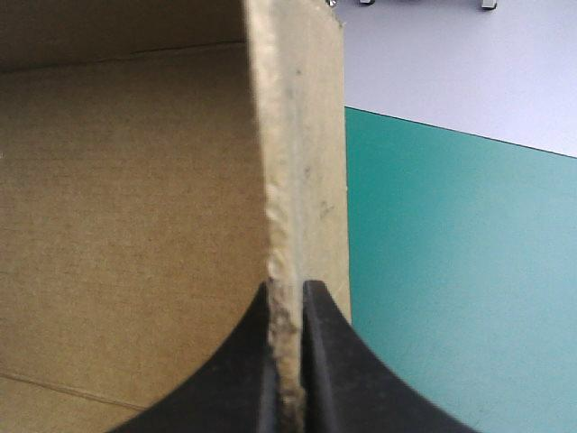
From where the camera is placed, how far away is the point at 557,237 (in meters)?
0.476

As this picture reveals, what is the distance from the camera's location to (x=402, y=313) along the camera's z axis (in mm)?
477

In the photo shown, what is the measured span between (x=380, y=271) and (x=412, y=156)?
17.3cm

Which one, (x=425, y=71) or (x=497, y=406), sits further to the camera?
(x=425, y=71)

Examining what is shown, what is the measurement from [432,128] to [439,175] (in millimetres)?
82

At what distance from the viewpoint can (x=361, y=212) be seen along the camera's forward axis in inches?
22.23

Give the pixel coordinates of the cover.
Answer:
(313, 180)

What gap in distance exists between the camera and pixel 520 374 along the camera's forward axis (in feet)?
1.355

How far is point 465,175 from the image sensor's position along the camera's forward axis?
0.552 meters

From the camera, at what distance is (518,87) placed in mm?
1638

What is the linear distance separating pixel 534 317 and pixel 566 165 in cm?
19.5

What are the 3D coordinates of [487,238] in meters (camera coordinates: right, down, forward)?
(0.221, 0.048, 0.497)

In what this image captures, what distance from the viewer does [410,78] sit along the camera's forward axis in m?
1.839

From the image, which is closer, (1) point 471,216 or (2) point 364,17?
(1) point 471,216

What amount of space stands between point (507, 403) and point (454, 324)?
0.081 m

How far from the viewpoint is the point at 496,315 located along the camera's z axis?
44.8 centimetres

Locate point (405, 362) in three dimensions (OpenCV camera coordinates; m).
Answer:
(0.118, 0.167, 0.448)

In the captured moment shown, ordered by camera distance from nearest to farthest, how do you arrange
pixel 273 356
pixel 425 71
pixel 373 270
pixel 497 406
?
pixel 273 356 < pixel 497 406 < pixel 373 270 < pixel 425 71
